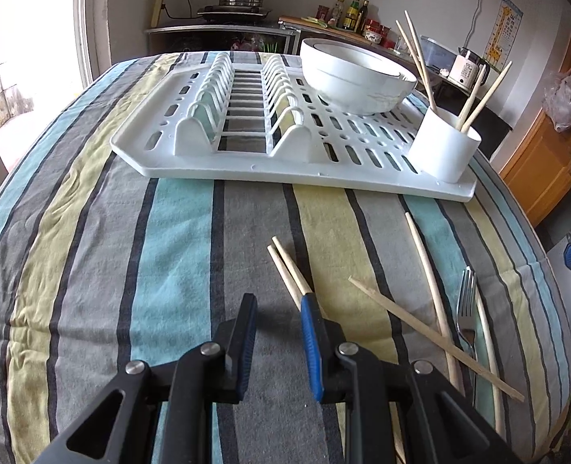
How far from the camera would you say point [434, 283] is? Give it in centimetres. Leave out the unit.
15.4
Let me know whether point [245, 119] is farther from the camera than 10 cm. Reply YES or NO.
YES.
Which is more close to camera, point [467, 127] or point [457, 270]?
point [457, 270]
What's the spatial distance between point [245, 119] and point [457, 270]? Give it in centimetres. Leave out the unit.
24.1
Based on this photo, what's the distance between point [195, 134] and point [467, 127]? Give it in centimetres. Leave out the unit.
27.9
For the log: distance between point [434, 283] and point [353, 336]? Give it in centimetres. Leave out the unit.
7.7
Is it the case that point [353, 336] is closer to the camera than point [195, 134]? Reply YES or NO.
YES.
